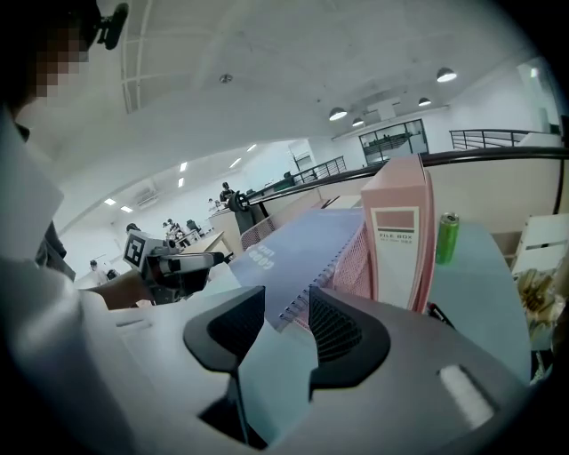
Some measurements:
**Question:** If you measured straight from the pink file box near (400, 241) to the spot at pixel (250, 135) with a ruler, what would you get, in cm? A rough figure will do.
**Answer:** 358 cm.

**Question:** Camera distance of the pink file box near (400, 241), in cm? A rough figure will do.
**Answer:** 10 cm.

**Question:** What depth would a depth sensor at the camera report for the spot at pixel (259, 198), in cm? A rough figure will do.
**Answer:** 115 cm.

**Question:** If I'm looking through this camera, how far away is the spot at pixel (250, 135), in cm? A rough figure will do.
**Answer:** 282 cm.

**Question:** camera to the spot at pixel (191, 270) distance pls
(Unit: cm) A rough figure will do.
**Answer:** 19 cm.

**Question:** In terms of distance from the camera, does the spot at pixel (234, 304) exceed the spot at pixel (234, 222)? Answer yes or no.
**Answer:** No.

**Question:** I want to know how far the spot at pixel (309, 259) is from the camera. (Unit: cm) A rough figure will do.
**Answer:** 15 cm.

